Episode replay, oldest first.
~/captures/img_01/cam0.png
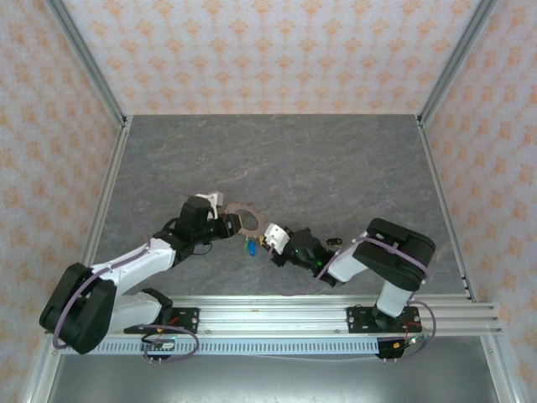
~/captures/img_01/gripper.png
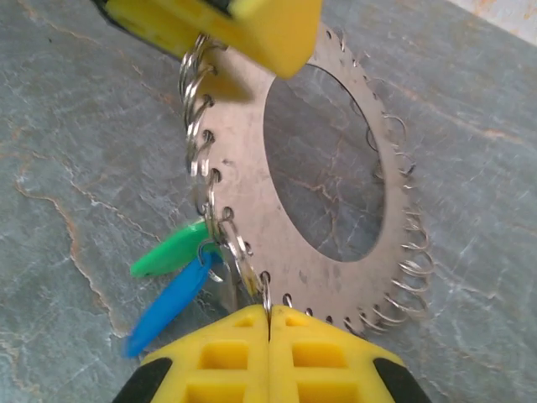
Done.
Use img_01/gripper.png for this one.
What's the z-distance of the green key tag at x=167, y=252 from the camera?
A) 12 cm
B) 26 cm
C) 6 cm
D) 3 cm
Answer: A) 12 cm
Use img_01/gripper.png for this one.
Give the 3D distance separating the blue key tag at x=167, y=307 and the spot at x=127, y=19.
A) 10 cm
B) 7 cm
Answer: A) 10 cm
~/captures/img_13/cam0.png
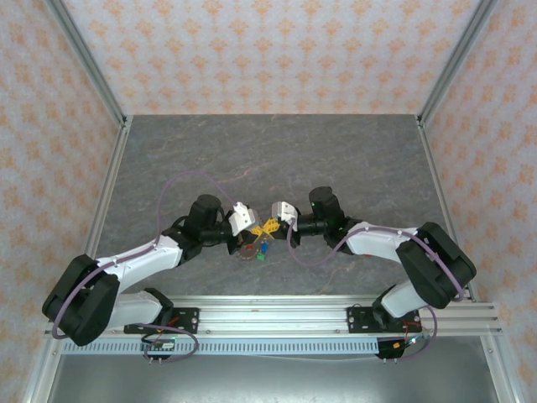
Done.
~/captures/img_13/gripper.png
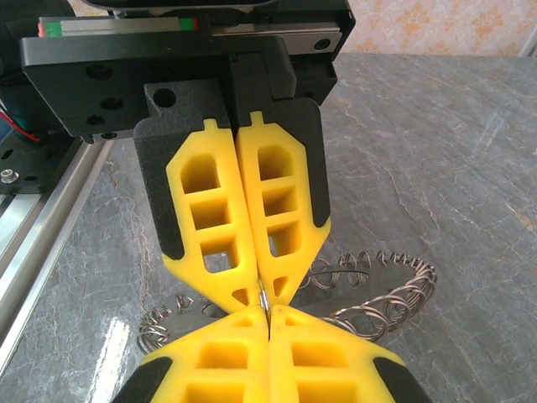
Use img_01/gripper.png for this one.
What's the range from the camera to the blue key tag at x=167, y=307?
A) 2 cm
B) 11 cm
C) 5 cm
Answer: B) 11 cm
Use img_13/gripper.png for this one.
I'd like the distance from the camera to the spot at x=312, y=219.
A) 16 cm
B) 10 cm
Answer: B) 10 cm
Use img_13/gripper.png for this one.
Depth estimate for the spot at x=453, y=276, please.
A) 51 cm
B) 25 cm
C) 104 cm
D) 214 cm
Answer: B) 25 cm
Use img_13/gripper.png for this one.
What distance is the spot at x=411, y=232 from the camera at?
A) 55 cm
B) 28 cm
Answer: B) 28 cm
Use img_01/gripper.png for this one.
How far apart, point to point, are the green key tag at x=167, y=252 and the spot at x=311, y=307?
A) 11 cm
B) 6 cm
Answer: B) 6 cm
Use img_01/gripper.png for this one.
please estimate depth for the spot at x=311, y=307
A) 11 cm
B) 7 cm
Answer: A) 11 cm
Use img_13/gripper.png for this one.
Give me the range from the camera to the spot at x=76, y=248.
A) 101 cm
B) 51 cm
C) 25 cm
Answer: C) 25 cm
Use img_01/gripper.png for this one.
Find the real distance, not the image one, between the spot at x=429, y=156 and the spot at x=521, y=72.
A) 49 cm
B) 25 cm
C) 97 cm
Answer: B) 25 cm
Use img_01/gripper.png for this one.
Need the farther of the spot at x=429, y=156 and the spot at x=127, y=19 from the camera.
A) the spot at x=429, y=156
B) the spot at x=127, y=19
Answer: A) the spot at x=429, y=156
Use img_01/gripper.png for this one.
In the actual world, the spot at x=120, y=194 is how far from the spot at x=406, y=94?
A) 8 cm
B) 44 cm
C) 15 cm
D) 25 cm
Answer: D) 25 cm
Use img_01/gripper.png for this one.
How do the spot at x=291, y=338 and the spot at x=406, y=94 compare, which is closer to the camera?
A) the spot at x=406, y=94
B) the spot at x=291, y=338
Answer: B) the spot at x=291, y=338
